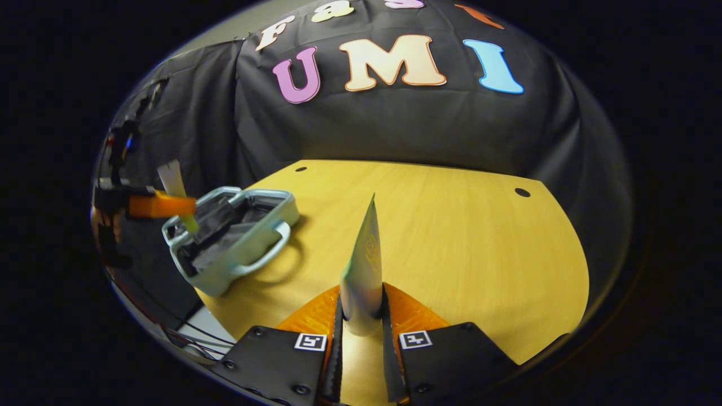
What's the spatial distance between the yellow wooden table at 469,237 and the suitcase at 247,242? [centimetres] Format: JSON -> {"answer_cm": 44.8}
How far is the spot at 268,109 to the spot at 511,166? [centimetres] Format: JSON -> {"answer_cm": 123.1}
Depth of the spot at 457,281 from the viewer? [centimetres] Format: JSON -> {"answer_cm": 25.1}
